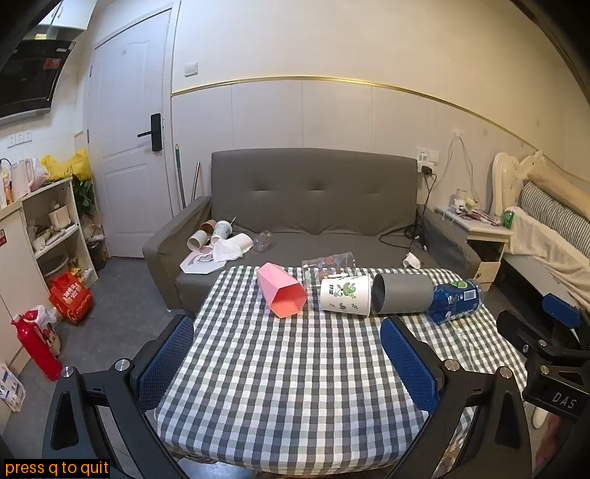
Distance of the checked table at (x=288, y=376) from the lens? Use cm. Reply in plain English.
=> The camera is separated from the checked table at (x=288, y=376) by 26.7 centimetres.
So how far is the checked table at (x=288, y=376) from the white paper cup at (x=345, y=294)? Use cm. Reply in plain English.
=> Measured in 3D, the distance from the checked table at (x=288, y=376) to the white paper cup at (x=345, y=294) is 15.4 centimetres.
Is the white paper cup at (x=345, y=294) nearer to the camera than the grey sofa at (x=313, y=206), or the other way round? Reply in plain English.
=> Between the grey sofa at (x=313, y=206) and the white paper cup at (x=345, y=294), the lens is nearest to the white paper cup.
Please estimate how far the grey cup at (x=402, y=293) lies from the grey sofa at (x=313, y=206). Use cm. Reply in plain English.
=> A straight line from the grey cup at (x=402, y=293) to the grey sofa at (x=313, y=206) would be 89.5 centimetres long.
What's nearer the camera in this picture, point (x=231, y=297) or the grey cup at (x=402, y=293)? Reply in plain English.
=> Of point (x=231, y=297) and the grey cup at (x=402, y=293), the camera is closer to the grey cup at (x=402, y=293).
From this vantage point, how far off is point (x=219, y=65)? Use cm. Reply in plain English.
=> The camera depth at point (x=219, y=65) is 95.0 centimetres.
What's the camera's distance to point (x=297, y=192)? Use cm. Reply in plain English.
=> In camera coordinates, point (x=297, y=192) has a depth of 116.2 centimetres.
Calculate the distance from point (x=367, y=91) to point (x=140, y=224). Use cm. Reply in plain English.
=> The 3D distance between point (x=367, y=91) and point (x=140, y=224) comes to 176.8 centimetres.
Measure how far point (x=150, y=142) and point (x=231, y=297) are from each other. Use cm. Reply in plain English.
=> Going straight from point (x=150, y=142) to point (x=231, y=297) covers 136.5 centimetres.
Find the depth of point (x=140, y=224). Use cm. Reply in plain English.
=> The estimated depth of point (x=140, y=224) from the camera is 145.2 centimetres.
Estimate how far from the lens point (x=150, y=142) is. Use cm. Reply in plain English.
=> The estimated depth of point (x=150, y=142) from the camera is 117.3 centimetres.
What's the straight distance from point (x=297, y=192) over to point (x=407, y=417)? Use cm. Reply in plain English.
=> Between point (x=297, y=192) and point (x=407, y=417), the distance is 110.3 centimetres.
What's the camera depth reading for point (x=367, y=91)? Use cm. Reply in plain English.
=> The distance from the camera to point (x=367, y=91) is 98.1 centimetres.
